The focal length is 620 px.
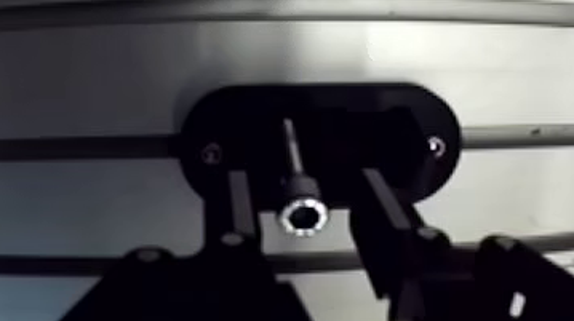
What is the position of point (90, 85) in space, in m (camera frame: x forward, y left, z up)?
(0.210, 0.070, 0.027)

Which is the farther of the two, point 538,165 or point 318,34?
point 538,165

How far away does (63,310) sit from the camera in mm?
238

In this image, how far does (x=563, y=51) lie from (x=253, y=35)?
127 millimetres

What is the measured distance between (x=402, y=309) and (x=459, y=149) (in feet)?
0.355

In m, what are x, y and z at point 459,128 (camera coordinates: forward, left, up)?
(0.225, -0.065, 0.012)

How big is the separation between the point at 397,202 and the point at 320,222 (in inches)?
0.95

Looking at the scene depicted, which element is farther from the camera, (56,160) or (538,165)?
(538,165)

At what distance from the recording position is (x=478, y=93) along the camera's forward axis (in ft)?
0.755

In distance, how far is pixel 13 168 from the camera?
0.217 metres

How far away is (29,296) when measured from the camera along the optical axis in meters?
0.235

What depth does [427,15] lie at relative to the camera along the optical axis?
0.223 m

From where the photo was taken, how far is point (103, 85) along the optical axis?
21.1cm

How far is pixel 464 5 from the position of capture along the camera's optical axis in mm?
223

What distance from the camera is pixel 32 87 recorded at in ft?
0.682

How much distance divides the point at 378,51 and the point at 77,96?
0.110m

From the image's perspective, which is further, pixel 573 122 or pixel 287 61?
pixel 573 122

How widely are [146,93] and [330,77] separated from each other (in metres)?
0.066

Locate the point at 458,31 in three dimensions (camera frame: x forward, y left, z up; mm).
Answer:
(222, -65, 48)

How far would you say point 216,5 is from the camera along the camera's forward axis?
8.30 inches
